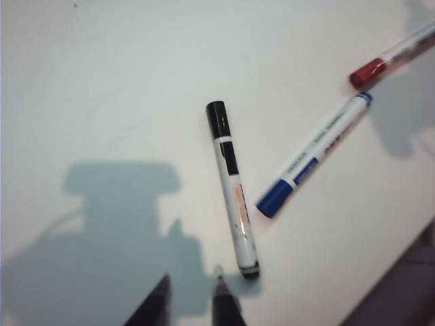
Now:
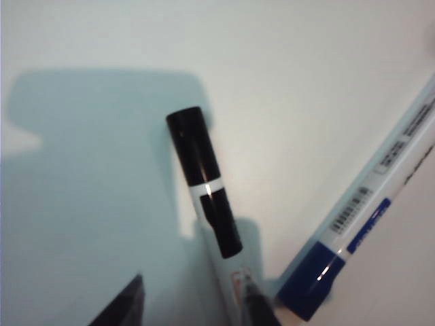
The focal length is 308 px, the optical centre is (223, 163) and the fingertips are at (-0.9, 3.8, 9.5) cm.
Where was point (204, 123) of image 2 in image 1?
[225, 109]
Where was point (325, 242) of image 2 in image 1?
[283, 178]
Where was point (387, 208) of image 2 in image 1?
[315, 163]
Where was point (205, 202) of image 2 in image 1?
[222, 146]
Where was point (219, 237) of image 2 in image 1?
[228, 164]
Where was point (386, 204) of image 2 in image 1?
[315, 161]
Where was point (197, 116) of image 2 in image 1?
[222, 105]
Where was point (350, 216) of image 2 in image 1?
[296, 165]
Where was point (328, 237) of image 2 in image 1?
[285, 176]
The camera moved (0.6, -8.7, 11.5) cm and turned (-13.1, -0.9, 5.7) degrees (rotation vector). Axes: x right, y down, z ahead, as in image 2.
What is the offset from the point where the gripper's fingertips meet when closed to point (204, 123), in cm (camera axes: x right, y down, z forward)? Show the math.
Match in image 1: (225, 109)
Lens distortion: small
With the camera's turn undone = (225, 109) rotated by (13.1, 0.9, -5.7) degrees = (221, 32)
Shift in y = 32 - 123 = -91 px
Pixels from centre = 32 - 163 = -131 px
Depth = (focal length * move down - pixels from centre * move ahead) / shift = (308 * (-8.7) - (-131) * 11.5) / (-91) = (-2679.6 - (-1506.5)) / (-91) = -1173.1 / (-91) = 12.9 cm
Right of the camera = (x - centre x) * depth / focal length = (204 - 223) * 12.9 / 308 = -0.8 cm
Down from the camera = (y - centre y) * depth / focal length = (123 - 163) * 12.9 / 308 = -1.7 cm
Offset = (right, down, depth) - fingertips = (-0.8, -1.7, 12.9) - (-0.9, 3.8, 9.5) = (0.1, -5.5, 3.4) cm
Would closing now pinch that exact spot? no
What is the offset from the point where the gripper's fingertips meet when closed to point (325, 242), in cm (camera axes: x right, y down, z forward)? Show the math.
Match in image 1: (283, 178)
Lens distortion: small
With the camera's turn undone = (283, 178) rotated by (13.1, 0.9, -5.7) degrees = (287, 101)
Shift in y = 101 - 242 = -141 px
Pixels from centre = 101 - 163 = -62 px
Depth = (focal length * move down - pixels from centre * move ahead) / shift = (308 * (-8.7) - (-62) * 11.5) / (-141) = (-2679.6 - (-713)) / (-141) = -1966.6 / (-141) = 13.9 cm
Right of the camera = (x - centre x) * depth / focal length = (325 - 223) * 13.9 / 308 = 4.6 cm
Down from the camera = (y - centre y) * depth / focal length = (242 - 163) * 13.9 / 308 = 3.6 cm
Offset = (right, down, depth) - fingertips = (4.6, 3.6, 13.9) - (-0.9, 3.8, 9.5) = (5.5, -0.2, 4.4) cm
Would closing now pinch that exact spot? no
